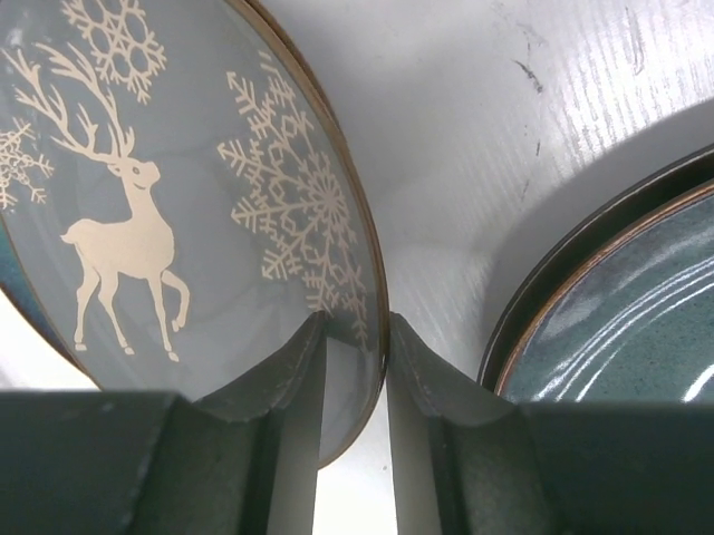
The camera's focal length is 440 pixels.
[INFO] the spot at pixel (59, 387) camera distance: 0.307 meters
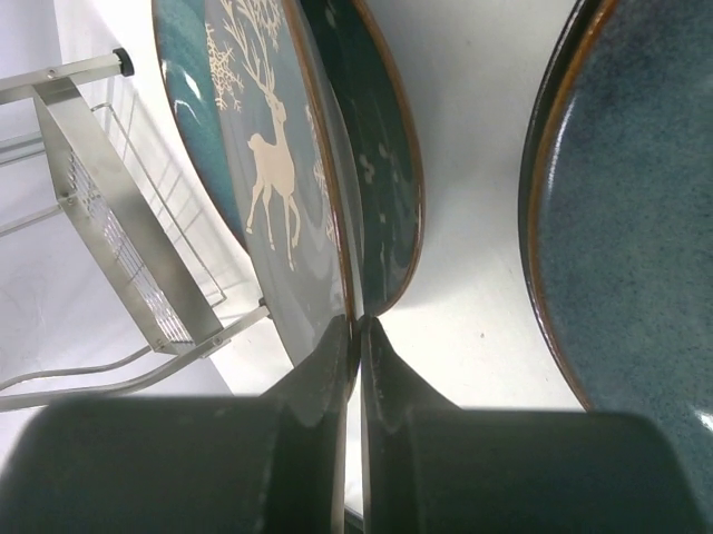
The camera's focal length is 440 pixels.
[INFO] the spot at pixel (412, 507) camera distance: 0.030 meters
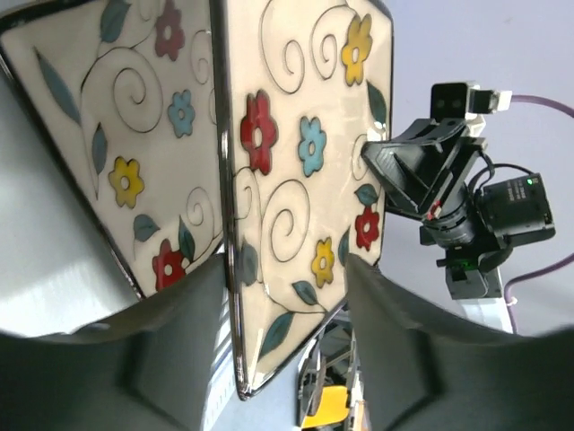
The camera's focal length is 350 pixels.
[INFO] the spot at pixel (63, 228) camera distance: 0.197 meters
